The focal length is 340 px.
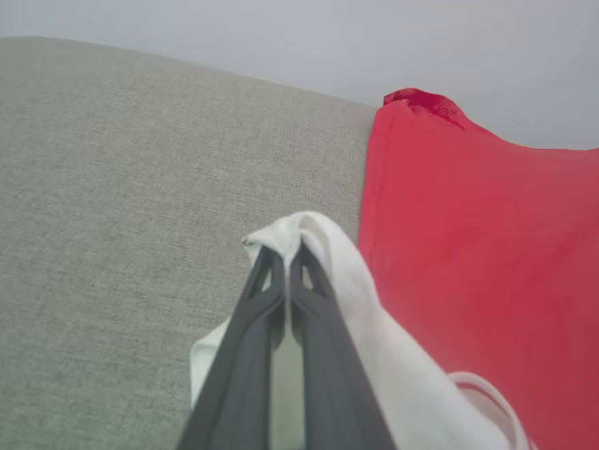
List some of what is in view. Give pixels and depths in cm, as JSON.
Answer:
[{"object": "pale wall", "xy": [278, 33], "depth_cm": 48.2}]

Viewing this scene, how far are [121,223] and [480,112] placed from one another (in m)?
0.561

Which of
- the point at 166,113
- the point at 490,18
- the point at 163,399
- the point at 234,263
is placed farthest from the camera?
the point at 490,18

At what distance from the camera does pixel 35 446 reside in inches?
4.41

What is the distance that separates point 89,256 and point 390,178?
0.646 ft

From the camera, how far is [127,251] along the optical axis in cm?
16.6

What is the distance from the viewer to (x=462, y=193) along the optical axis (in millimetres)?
251

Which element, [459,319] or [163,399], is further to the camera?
[459,319]

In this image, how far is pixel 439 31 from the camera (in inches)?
18.14

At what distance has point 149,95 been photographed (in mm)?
279

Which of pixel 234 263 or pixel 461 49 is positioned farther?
pixel 461 49

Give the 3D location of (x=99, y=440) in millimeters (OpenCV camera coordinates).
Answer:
(-72, 77, 117)

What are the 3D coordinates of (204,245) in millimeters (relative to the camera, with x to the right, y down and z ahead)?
(-50, 11, 177)

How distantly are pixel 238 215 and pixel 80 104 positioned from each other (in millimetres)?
165

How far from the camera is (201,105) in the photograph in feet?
0.926

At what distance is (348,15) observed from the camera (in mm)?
459

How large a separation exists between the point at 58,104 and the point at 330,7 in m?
0.373

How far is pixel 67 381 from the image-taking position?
126 millimetres
